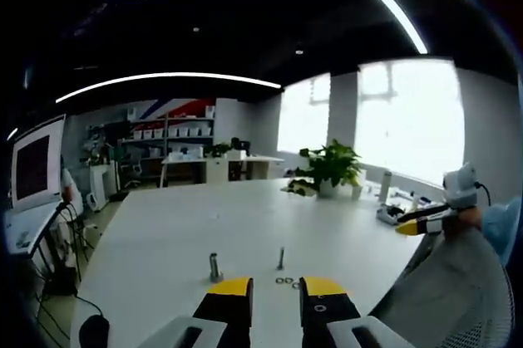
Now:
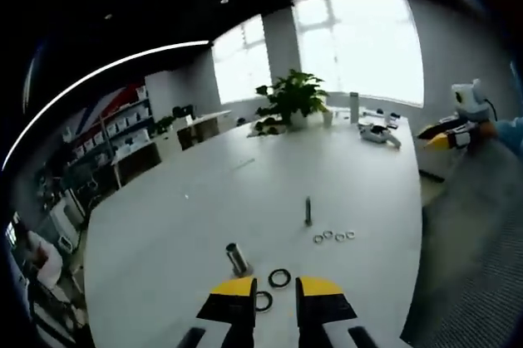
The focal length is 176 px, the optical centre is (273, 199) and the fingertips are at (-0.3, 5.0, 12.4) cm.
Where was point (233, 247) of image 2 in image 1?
[214, 256]
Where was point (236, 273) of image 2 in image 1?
[211, 276]
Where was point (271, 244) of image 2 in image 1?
[246, 270]
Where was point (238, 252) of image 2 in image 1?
[216, 260]
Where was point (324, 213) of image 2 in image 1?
[297, 266]
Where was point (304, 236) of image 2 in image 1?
[272, 275]
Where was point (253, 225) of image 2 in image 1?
[242, 254]
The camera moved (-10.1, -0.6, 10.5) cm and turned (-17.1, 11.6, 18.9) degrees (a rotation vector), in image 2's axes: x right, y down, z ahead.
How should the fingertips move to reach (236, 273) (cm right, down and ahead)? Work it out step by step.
Match in image 1: (211, 276)
Lens distortion: large, but it mostly cancels out here
Corrected for the turn = (211, 276) rotated by (17.1, -11.6, -18.9) degrees = (197, 244)
Parallax in x = 197 - 236 = -39 px
Pixels from centre = 197 - 273 = -76 px
Depth = (focal length × move right - pixels from centre × move ahead) / parallax = (176 × (-10.1) - (-76) × 10.5) / (-39) = (-1777.6 - (-798)) / (-39) = -979.6 / (-39) = 25.1 cm
Right of the camera ≈ -5.7 cm
Down from the camera ≈ 11.5 cm
From the fingertips = (right, down, depth) - fingertips = (-5.7, 11.5, 25.1) - (-0.3, 5.0, 12.4) = (-5.4, 6.5, 12.7) cm
Between the fingers? no
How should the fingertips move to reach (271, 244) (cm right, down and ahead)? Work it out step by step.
Match in image 1: (246, 270)
Lens distortion: small
Corrected for the turn = (246, 270) rotated by (17.1, -11.6, -18.9) degrees = (228, 227)
Parallax in x = 228 - 271 = -43 px
Pixels from centre = 228 - 273 = -45 px
Depth = (focal length × move right - pixels from centre × move ahead) / parallax = (176 × (-10.1) - (-45) × 10.5) / (-43) = (-1777.6 - (-472.5)) / (-43) = -1305.1 / (-43) = 30.4 cm
Right of the camera ≈ -0.4 cm
Down from the camera ≈ 8.0 cm
From the fingertips = (right, down, depth) - fingertips = (-0.4, 8.0, 30.4) - (-0.3, 5.0, 12.4) = (-0.1, 3.0, 18.0) cm
Between the fingers? no
